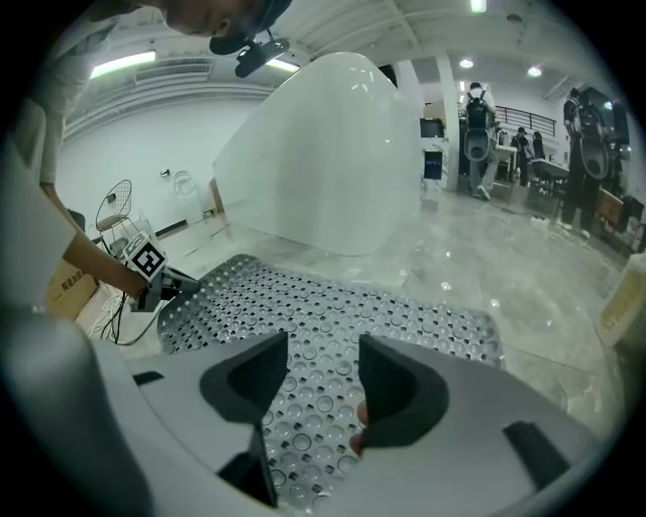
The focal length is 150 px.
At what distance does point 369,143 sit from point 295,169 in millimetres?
242

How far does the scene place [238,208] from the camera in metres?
0.94

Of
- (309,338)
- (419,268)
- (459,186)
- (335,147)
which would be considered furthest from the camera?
(459,186)

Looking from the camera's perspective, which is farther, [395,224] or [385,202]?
[395,224]

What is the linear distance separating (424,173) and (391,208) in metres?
2.30

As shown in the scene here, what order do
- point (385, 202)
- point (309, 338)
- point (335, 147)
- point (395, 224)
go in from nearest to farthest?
point (309, 338) < point (335, 147) < point (385, 202) < point (395, 224)

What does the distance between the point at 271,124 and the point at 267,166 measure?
0.16 meters

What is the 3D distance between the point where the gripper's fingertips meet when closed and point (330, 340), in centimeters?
14.5

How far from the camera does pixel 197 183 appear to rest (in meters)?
2.23

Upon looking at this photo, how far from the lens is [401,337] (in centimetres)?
21.3

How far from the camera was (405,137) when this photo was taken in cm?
46.2

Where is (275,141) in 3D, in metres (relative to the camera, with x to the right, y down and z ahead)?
(-0.176, -0.413, 0.438)

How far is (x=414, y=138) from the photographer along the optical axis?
0.55m

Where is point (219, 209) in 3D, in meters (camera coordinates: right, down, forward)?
(-2.100, -1.002, 2.576)

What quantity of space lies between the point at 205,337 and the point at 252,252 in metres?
0.40

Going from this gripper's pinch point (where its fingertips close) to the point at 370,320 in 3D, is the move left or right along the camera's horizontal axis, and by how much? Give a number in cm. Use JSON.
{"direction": "right", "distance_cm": 8.7}

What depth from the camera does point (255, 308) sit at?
30.7 centimetres

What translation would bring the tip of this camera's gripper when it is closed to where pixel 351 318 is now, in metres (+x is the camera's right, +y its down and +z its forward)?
(0.054, 0.053, 0.156)

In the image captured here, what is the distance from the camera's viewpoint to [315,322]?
0.863 feet

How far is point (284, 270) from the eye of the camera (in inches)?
17.16

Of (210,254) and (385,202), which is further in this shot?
(210,254)

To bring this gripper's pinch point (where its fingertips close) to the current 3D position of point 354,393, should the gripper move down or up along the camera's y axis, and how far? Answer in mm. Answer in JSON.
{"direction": "down", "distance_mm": 117}

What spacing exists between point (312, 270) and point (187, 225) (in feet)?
9.30

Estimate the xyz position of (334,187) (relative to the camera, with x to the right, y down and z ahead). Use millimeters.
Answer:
(24, -196, 385)

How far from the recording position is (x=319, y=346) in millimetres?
221

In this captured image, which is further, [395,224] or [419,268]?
[395,224]

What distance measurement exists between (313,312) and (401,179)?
560 mm
